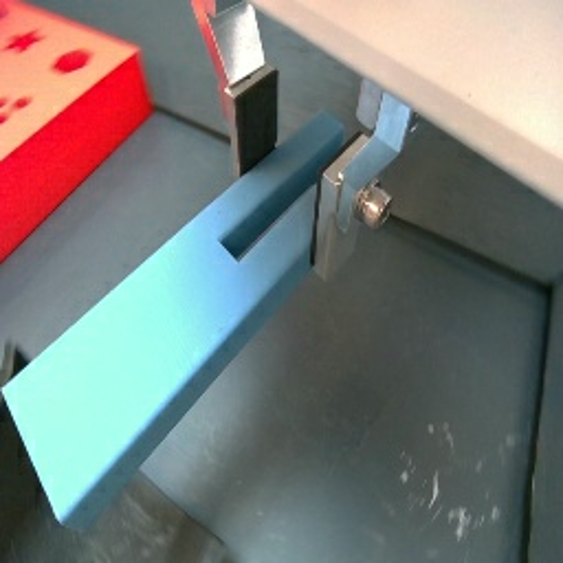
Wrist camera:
i need the depth for the board at [58, 111] Answer: 273 mm
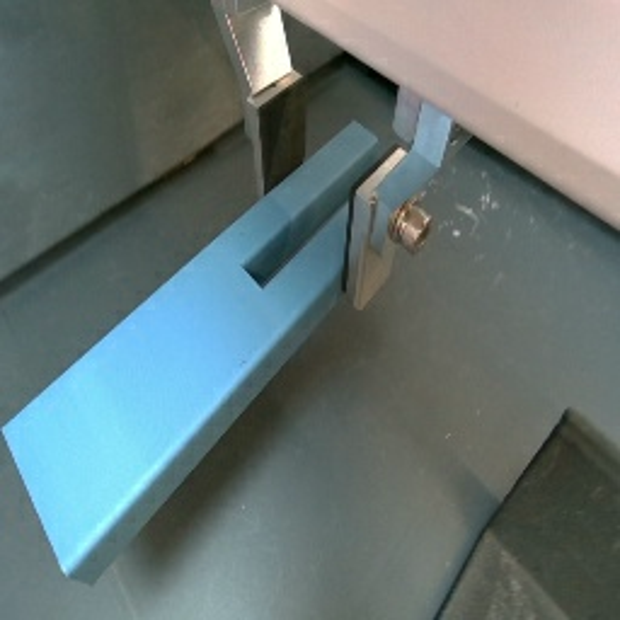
i need the depth for the blue bar at [209, 366] Answer: 117 mm
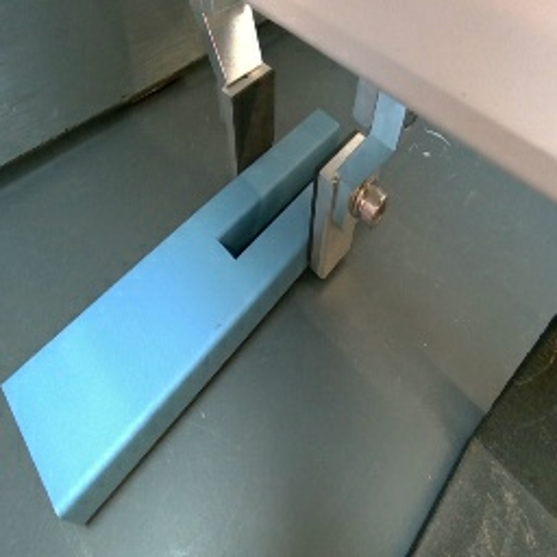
i need the depth for the bar at [179, 336] Answer: 116 mm
